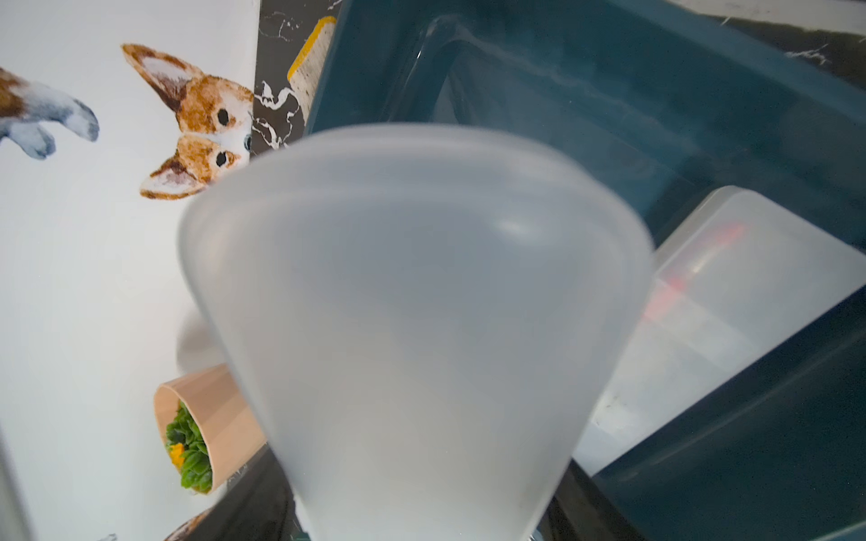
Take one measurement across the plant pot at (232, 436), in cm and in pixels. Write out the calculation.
True size: about 12.6 cm
Opposite edges: (179, 377), (232, 474)
Apparent size = sqrt((232 - 179)^2 + (474 - 377)^2) = 111 px
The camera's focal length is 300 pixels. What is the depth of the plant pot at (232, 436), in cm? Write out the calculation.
Distance from the camera = focal length * true size / apparent size = 300 * 12.6 / 111 = 34.1 cm
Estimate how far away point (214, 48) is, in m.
0.341
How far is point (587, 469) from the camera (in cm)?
22.0
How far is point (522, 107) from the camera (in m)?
0.212
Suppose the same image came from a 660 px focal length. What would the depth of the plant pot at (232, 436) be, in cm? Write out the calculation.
Distance from the camera = focal length * true size / apparent size = 660 * 12.6 / 111 = 74.9 cm
